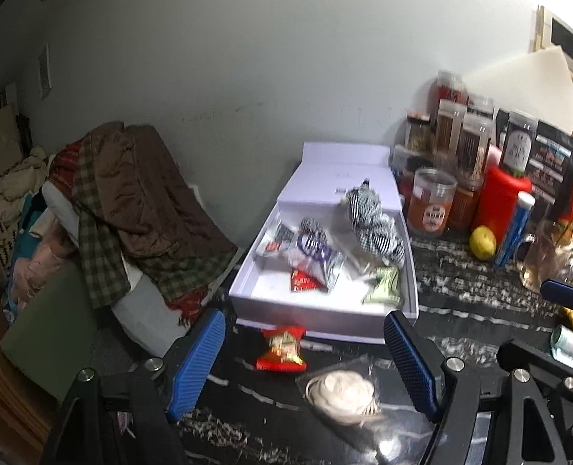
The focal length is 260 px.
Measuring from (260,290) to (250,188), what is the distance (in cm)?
53.1

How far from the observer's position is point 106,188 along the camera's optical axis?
1.877ft

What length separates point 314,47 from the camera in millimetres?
509

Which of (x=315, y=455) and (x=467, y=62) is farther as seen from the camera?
(x=467, y=62)

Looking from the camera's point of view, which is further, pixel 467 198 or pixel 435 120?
pixel 435 120

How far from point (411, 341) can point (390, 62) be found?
0.617 metres

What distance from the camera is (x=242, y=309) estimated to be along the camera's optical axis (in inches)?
12.06

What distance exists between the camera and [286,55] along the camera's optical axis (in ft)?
1.787

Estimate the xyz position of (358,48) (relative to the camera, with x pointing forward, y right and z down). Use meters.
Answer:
(0.475, 0.160, -0.440)

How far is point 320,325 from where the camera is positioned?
28.7 cm

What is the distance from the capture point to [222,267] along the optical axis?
2.722 feet

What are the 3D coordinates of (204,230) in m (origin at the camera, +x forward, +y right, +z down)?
(0.887, -0.296, -0.010)

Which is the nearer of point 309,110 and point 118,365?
point 309,110

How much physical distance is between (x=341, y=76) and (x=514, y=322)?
2.057 ft

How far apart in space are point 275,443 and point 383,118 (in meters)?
0.666

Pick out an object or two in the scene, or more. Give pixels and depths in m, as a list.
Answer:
- snack packets [308,256]: 0.357 m
- white box [324,320]: 0.279 m

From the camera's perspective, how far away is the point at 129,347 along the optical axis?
0.903 meters

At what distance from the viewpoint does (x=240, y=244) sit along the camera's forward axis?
1.012 m
